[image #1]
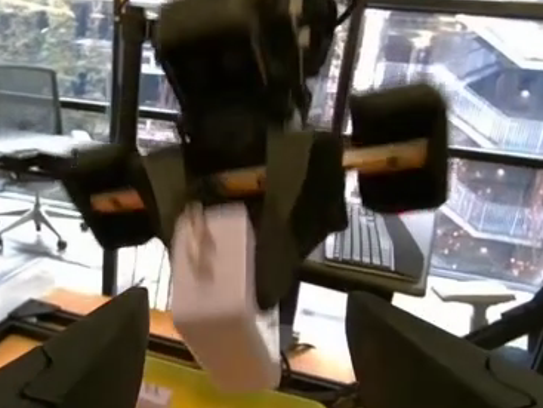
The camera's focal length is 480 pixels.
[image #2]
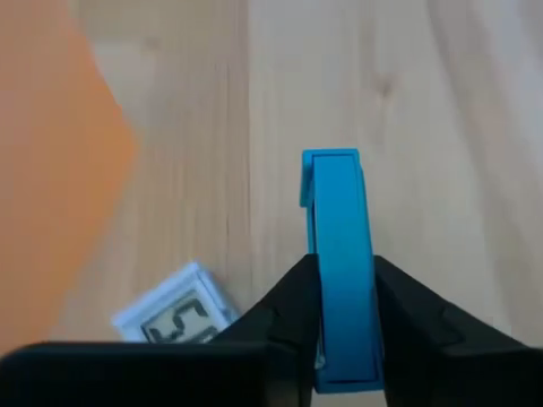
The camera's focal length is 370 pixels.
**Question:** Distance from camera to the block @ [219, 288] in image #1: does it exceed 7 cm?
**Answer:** Yes

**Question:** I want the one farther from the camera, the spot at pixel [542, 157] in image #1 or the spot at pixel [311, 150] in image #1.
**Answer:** spot at pixel [542, 157] in image #1

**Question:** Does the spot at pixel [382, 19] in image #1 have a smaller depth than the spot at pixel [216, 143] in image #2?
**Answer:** No

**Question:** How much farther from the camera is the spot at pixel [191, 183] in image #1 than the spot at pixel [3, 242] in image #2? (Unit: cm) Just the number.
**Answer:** 5

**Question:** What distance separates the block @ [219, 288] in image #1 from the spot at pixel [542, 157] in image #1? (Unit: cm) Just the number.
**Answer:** 346

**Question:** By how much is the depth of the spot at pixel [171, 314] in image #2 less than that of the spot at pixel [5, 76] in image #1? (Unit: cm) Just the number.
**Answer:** 291

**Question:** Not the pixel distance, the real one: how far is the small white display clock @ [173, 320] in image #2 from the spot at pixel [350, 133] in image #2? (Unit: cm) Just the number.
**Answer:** 10

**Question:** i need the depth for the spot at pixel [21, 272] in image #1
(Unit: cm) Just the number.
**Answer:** 263

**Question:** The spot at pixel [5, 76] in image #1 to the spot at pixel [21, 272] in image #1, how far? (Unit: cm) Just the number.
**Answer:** 137

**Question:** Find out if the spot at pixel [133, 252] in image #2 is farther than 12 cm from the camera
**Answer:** Yes

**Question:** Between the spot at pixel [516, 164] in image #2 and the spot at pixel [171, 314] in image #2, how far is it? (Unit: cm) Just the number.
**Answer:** 15

